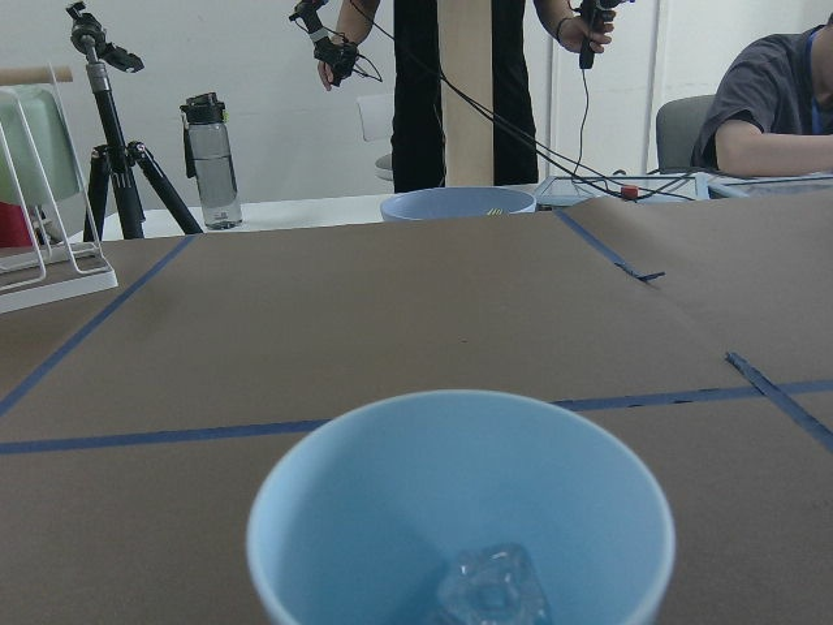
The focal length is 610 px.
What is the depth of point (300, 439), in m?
0.290
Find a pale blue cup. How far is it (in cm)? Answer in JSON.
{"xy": [418, 478], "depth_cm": 15.6}
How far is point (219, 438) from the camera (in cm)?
29.5
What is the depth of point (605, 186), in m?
1.097
